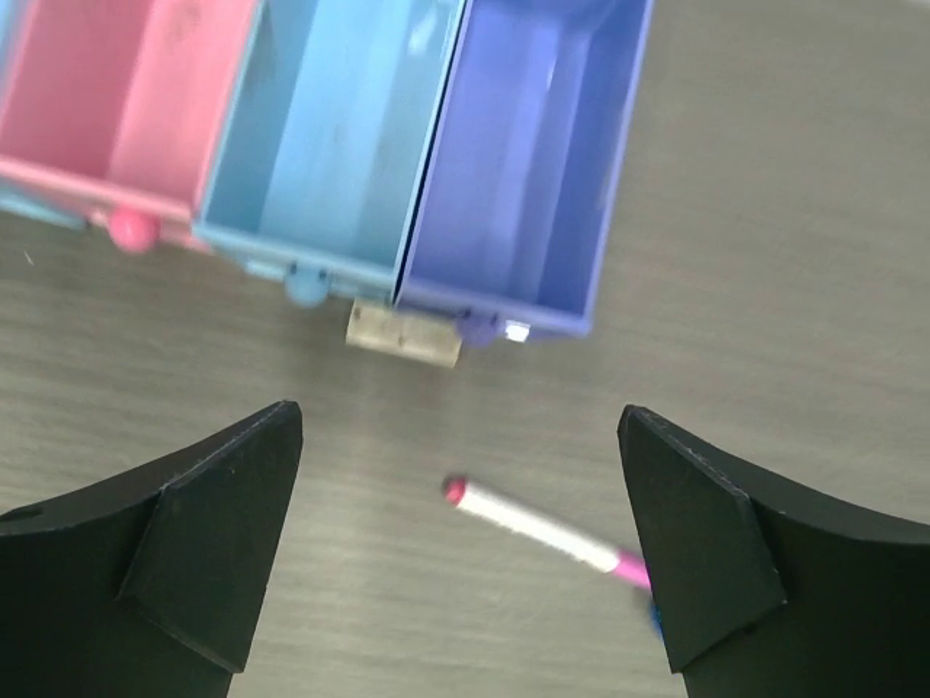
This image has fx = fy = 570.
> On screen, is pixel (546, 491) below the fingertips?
yes
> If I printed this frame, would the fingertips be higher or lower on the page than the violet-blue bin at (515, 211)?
lower
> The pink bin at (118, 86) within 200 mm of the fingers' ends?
no
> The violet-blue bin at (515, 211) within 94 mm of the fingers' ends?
no
